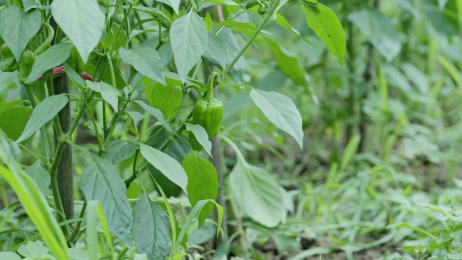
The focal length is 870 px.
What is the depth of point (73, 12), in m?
1.044
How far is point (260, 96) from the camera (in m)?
1.204
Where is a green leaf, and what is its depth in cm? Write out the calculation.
Position in the image: (108, 196)
Endpoints: (91, 156), (130, 244)
Size in the image = √((130 - 91)² + (244 - 156)²) = 96 px
Physical size ≈ 12.8 cm
Depth = focal length · physical size / size in the image = 870 · 12.8 / 96 = 116.0 cm
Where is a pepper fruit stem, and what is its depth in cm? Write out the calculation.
Position in the image: (211, 86)
Endpoints: (209, 100), (213, 71)
Size in the image = √((213 - 209)² + (100 - 71)²) = 29 px
Physical size ≈ 4.0 cm
Depth = focal length · physical size / size in the image = 870 · 4.0 / 29 = 120.0 cm
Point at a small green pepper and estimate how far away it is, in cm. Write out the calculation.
Position in the image: (209, 111)
Endpoints: (209, 137), (213, 72)
Size in the image = √((213 - 209)² + (137 - 72)²) = 65 px
Physical size ≈ 9.1 cm
Depth = focal length · physical size / size in the image = 870 · 9.1 / 65 = 121.8 cm
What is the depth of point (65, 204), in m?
1.344
